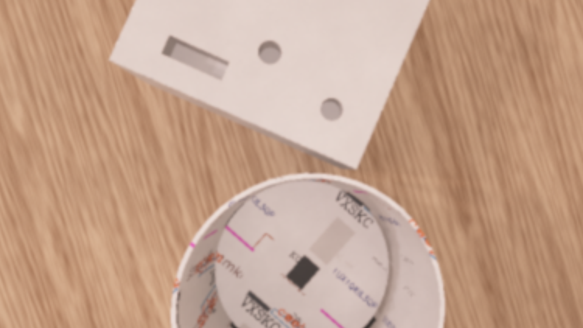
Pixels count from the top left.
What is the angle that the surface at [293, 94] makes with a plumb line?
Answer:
90°
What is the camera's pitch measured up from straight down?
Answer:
1°
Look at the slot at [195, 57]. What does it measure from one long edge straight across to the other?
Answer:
1 cm
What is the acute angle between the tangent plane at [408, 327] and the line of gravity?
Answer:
3°
